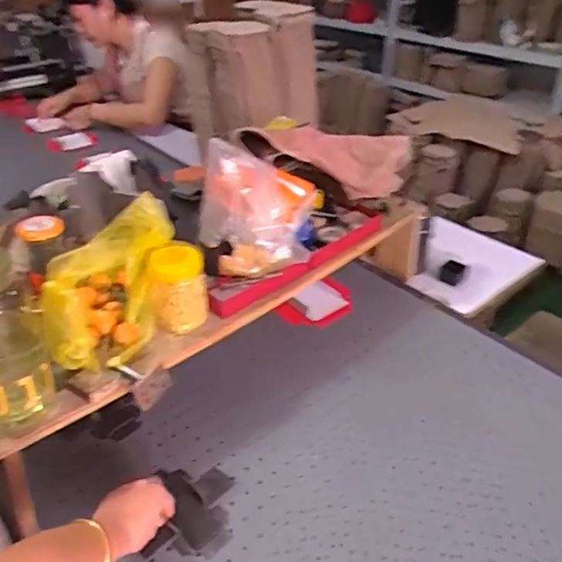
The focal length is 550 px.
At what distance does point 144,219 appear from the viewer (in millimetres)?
793

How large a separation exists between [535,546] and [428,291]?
1.919 ft

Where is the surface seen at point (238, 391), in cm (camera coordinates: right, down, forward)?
(-7.4, 19.1, 94.8)

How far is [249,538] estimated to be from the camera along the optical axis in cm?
72.6

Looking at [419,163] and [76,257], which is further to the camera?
[419,163]

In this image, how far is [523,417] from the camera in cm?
85.8

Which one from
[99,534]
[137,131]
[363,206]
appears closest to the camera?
[99,534]

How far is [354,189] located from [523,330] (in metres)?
1.615

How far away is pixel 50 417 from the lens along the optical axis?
0.680 metres

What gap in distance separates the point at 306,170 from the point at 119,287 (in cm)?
41.0

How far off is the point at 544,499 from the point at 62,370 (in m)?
0.673

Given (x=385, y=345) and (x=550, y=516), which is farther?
(x=385, y=345)

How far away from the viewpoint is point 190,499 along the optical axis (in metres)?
0.777

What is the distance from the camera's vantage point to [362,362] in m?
1.006

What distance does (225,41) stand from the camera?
1623 millimetres

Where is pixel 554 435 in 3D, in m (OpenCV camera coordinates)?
(0.412, 0.233, 0.826)

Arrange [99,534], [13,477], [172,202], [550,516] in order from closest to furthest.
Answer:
[99,534]
[13,477]
[550,516]
[172,202]

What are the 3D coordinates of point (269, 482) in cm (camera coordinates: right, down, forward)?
(-1.7, 29.3, 79.7)

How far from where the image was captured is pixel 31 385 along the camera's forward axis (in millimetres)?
642

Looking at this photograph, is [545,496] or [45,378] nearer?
[45,378]

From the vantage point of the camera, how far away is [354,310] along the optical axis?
1.160 metres

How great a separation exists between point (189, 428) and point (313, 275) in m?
0.325

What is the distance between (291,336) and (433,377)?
0.893 ft
